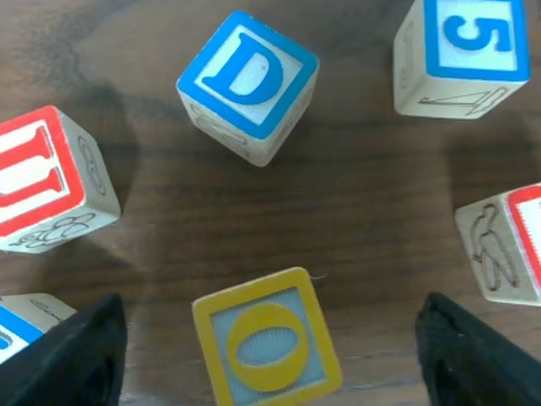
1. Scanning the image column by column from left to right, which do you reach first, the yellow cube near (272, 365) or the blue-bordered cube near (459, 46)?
the yellow cube
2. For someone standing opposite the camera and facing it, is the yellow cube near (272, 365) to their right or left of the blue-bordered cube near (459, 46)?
right
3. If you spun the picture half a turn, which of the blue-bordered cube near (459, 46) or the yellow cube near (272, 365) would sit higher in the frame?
the yellow cube
